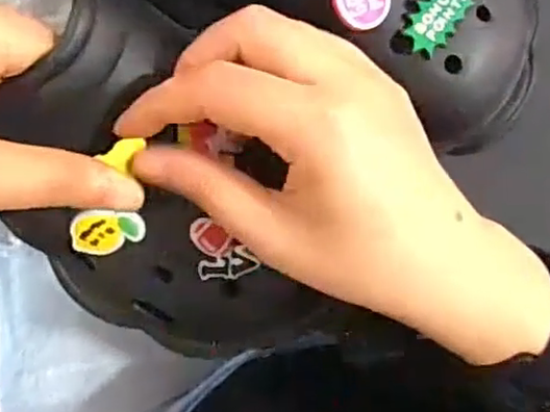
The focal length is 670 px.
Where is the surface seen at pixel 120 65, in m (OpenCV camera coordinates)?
(-0.054, -0.050, 0.238)

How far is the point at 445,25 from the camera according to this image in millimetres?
262

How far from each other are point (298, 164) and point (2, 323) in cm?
43.3

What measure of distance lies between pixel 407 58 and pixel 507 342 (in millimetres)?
115

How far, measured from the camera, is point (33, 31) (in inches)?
8.73

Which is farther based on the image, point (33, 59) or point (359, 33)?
point (359, 33)

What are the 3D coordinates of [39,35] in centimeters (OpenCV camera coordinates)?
(-7.6, -5.6, 22.3)

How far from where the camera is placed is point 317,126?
20.3 centimetres

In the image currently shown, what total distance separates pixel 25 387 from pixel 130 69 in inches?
14.78

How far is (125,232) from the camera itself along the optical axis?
26.3cm

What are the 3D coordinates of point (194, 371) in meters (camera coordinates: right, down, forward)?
(-0.057, 0.119, 0.508)

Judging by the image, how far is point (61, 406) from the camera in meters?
0.519

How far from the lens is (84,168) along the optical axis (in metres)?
0.228

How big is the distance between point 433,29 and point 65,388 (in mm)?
395

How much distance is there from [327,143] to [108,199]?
0.079 meters

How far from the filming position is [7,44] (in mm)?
213

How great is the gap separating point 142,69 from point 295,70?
0.195 feet

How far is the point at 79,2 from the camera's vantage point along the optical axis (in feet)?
0.737

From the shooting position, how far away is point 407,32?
26.2 centimetres
